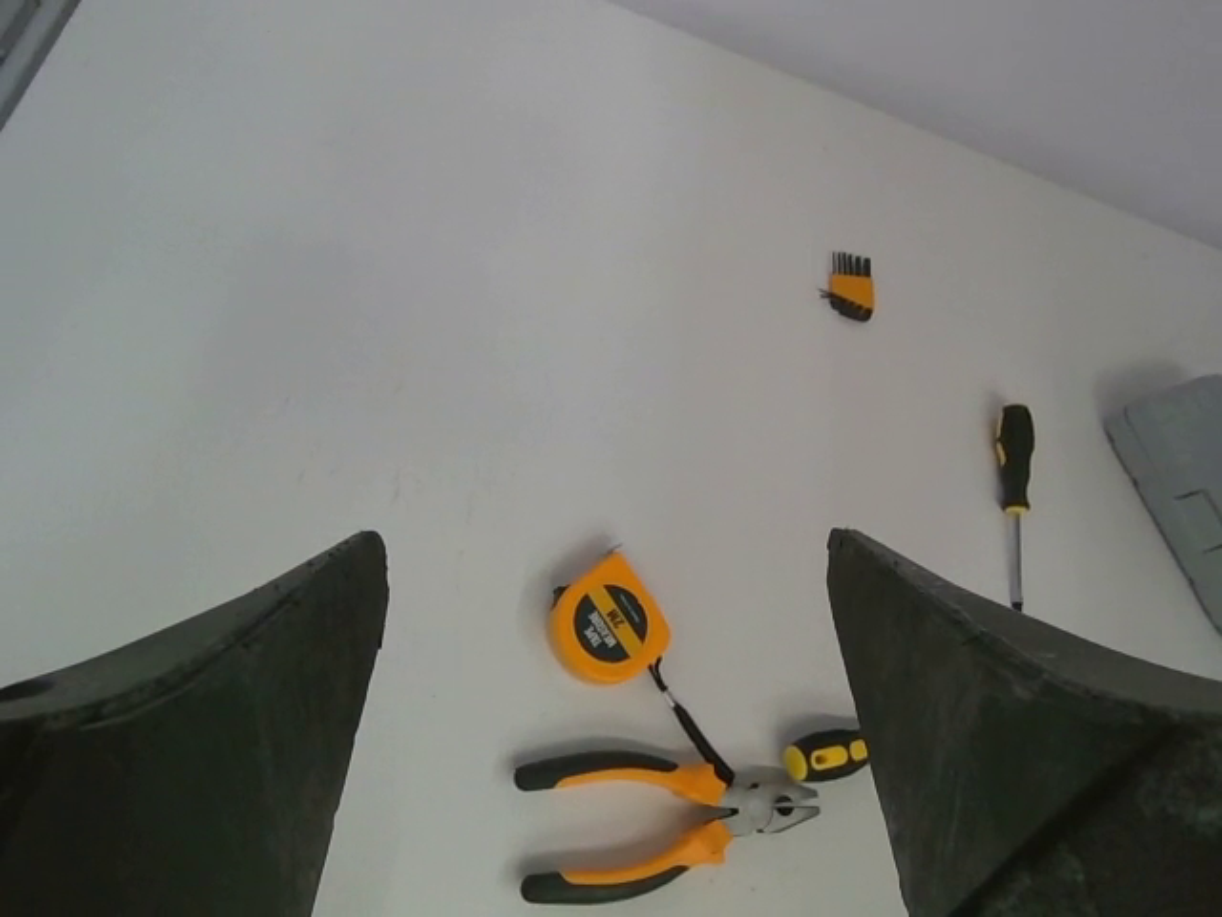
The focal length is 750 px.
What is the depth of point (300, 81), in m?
0.470
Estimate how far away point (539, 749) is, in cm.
37.6
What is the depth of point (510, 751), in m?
0.371
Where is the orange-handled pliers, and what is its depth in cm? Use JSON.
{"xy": [766, 807], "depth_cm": 38.8}
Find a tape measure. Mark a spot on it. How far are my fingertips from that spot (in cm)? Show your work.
Where the fingertips would meet: pixel (605, 552), depth ≈ 14.9 cm
Tape measure: pixel (608, 629), depth ≈ 38.9 cm
Forward = object depth − fingertip depth = 38.9 − 14.9 = 24.0 cm
Right of the fingertips ≈ -0.2 cm
Down from the fingertips ≈ 7.0 cm
Total distance = √(forward² + right² + down²) = √(24.0² + (-0.2)² + 7.0²) = 25.0 cm
